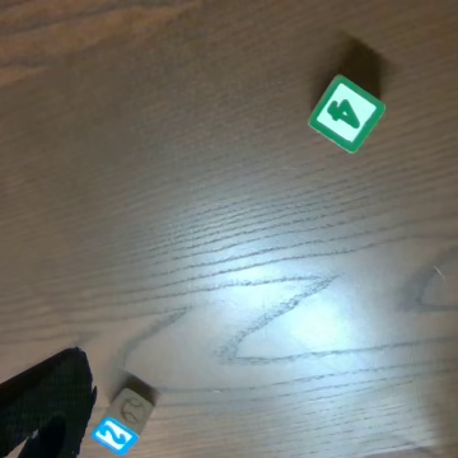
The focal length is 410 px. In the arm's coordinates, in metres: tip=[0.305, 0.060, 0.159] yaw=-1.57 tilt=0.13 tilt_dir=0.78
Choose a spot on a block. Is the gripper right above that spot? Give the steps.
Block: at (347, 112)
Spot straight below the gripper: (314, 192)
Offset right in the picture ≈ 0.018 m
Offset up in the picture ≈ 0.050 m
Picture right, in the arm's axes = (cos(yaw), sin(yaw)) = (cos(-1.57), sin(-1.57)) = (0.001, -1.000)
Picture up, in the arm's axes = (-sin(yaw), cos(yaw)) = (1.000, 0.001)
Move = offset right × picture right + offset up × picture up = 0.018 × (0.001, -1.000) + 0.050 × (1.000, 0.001) = (0.050, -0.018) m
Goal = tip + move = (0.305, 0.060) + (0.050, -0.018) = (0.355, 0.042) m
Length of the move = √(0.050² + (-0.018)²) = 0.053 m
Lined up (within 0.02 m)? 0.053 ≥ 0.02, so no
